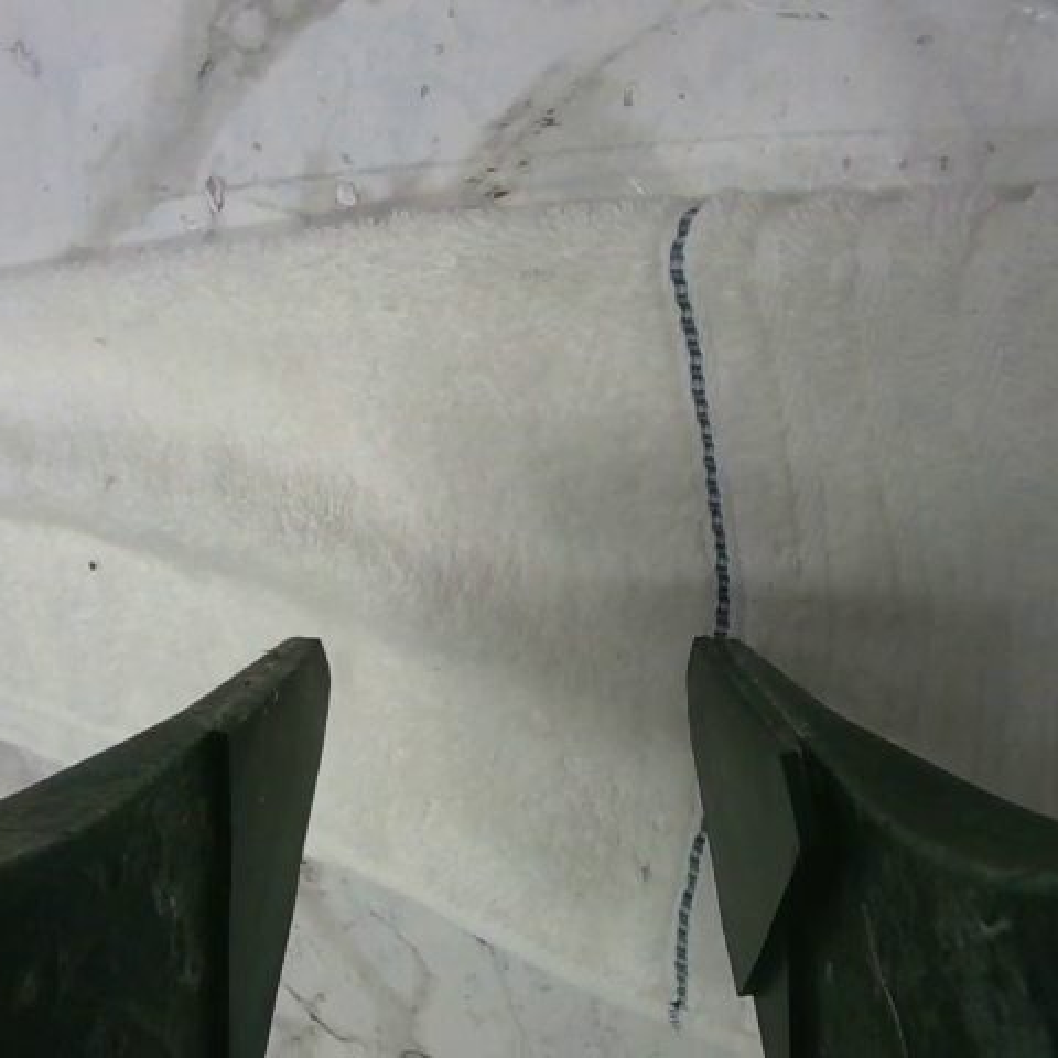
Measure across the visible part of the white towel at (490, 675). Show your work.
Real size ≈ 15.4 cm
Opposite edges: (478, 213), (498, 942)
Size in the image = √((498 − 478)² + (942 − 213)²) = 729 px
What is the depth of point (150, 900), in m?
0.081
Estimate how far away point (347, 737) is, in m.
0.224
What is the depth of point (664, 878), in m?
0.181
